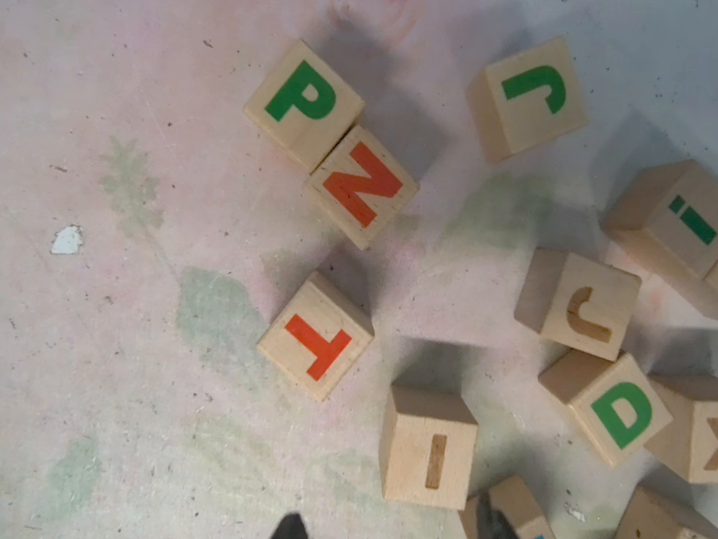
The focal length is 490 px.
If a spotlight sweeping sideways lit the wooden block at (526, 92) first and then the green letter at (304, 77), which way was it moving, right or left?
left
If this photo were mirrored left-to-right, would the green letter appear on the left or right of the wooden block at (526, 92)?
right
